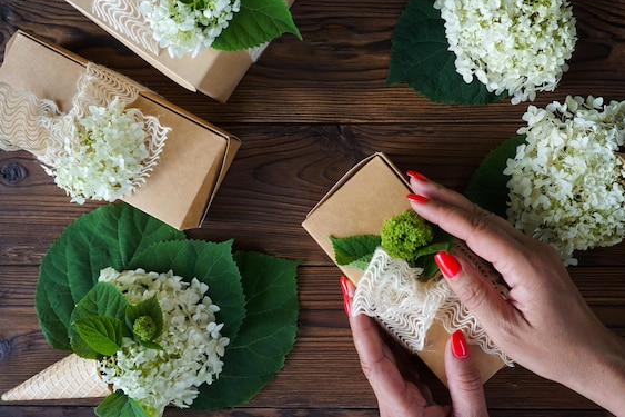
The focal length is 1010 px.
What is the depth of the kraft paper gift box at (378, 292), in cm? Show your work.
Endpoints: (336, 182), (509, 365)
Real span ≈ 15.9 cm
Apparent span = sqrt((509 - 336)^2 + (365 - 182)^2) = 252 px
Depth = focal length * real span / apparent span = 1010 * 15.9 / 252 = 63.7 cm
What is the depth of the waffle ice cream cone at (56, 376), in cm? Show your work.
Endpoints: (1, 396), (110, 391)
Real span ≈ 7.4 cm
Apparent span = sqrt((110 - 1)^2 + (396 - 391)^2) = 109 px
Depth = focal length * real span / apparent span = 1010 * 7.4 / 109 = 68.6 cm
